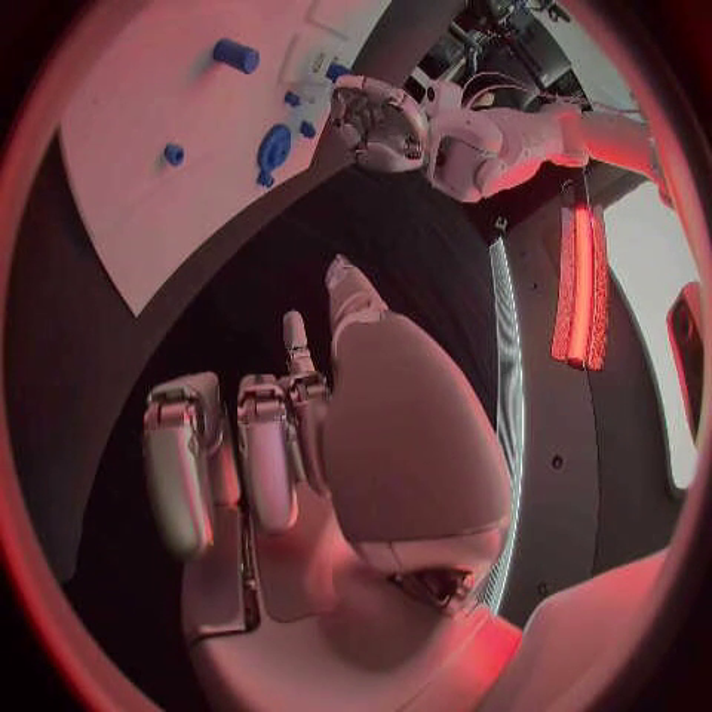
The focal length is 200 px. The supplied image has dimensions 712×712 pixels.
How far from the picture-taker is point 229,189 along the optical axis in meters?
0.20

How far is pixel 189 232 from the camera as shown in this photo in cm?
18.0

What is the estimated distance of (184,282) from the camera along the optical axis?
23.0cm

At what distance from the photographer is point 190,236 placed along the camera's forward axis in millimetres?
187

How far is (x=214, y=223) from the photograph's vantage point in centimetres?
21.6

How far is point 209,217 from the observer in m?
0.20

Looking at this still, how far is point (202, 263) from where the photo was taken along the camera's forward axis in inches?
9.94
